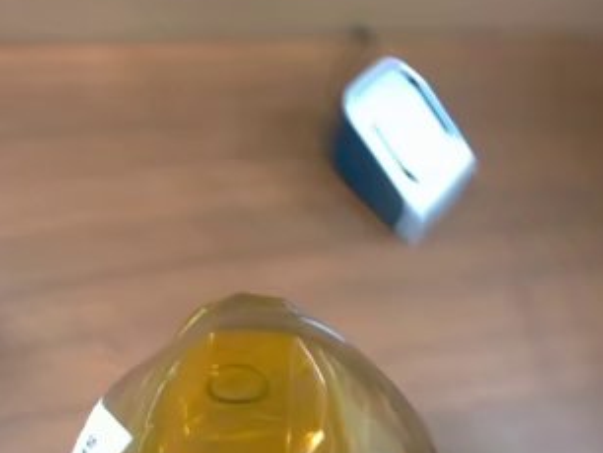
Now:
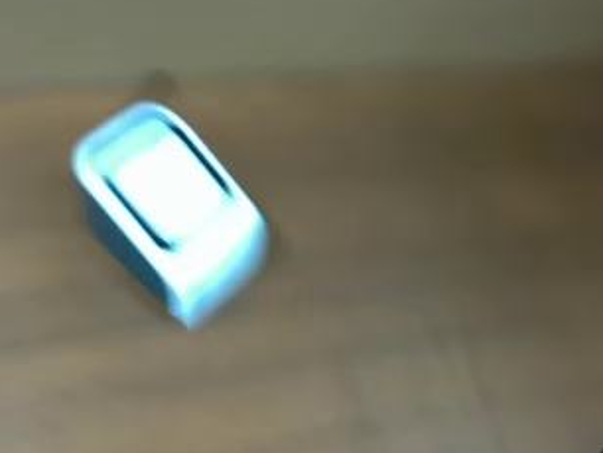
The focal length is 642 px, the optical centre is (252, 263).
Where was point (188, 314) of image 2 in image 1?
[417, 232]
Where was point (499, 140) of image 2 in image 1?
out of view
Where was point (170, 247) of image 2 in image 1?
[415, 179]
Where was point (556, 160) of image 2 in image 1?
out of view
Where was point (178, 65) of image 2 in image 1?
[379, 20]
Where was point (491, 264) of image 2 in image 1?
out of view
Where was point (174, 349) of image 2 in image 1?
[395, 261]
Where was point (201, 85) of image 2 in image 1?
[392, 38]
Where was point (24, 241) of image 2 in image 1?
[271, 166]
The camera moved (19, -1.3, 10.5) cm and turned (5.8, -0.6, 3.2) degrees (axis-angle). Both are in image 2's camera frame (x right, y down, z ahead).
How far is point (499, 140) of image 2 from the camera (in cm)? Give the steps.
Same point in image 1: out of view, so can't triangulate
Depth ≈ 62.8 cm
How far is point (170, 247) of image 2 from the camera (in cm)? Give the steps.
Same point in image 1: (415, 179)
Lens distortion: small
With the camera's turn undone = (415, 179) rotated by (-5.8, 0.6, -3.2) degrees = (418, 235)
Shift in x = 418 - 170 = 248 px
Pixels from centre = 418 - 252 = 166 px
Depth = (focal length * move right - pixels from centre * move ahead) / shift = (642 * 19 - 166 * 10.5) / 248 = (12198 - 1743) / 248 = 10455 / 248 = 42.2 cm
